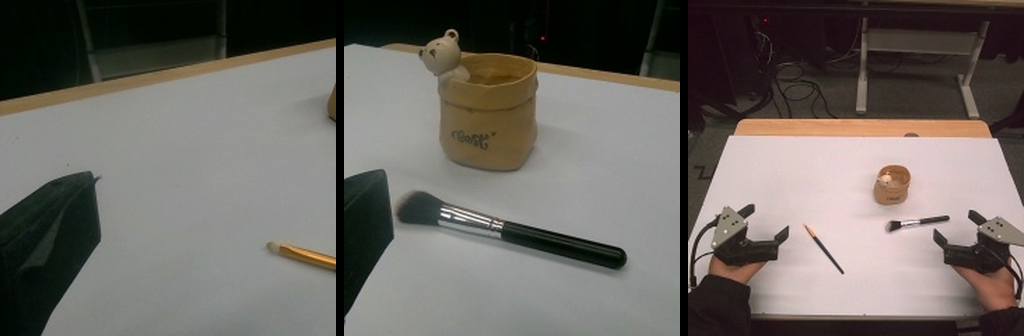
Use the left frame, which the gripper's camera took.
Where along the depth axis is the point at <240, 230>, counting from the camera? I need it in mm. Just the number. 208
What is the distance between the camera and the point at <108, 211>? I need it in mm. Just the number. 236
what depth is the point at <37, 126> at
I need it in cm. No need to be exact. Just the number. 35
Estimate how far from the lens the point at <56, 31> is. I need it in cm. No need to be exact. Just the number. 159
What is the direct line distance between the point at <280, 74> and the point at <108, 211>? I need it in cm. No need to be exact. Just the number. 34
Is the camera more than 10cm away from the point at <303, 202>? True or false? True
